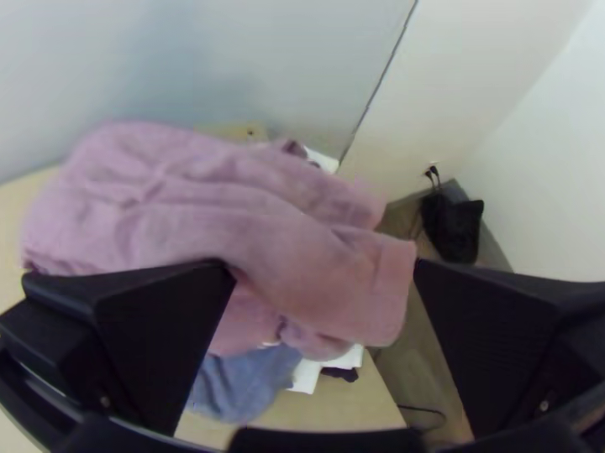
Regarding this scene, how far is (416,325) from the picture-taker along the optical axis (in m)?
1.250

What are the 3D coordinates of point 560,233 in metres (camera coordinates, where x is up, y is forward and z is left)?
(-0.081, 0.971, -1.216)

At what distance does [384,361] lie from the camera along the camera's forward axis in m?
1.151

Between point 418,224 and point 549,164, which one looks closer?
point 549,164

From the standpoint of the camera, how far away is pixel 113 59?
0.257 m

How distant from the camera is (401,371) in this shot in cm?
114.4

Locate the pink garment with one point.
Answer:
[134, 184]

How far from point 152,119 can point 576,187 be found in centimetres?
150.1

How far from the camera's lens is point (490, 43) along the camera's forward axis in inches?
20.08

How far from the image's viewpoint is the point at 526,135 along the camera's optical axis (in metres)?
0.979

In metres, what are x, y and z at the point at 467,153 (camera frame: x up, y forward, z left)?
(0.339, 1.207, -0.801)

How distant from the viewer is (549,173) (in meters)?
0.942

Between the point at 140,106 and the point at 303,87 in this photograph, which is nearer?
the point at 140,106

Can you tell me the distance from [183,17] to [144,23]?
0.163 ft

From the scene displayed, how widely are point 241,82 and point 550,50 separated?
1.156 meters

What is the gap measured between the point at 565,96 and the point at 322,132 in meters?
1.103

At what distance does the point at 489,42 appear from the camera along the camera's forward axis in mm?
505

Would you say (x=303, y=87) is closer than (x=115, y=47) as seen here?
No
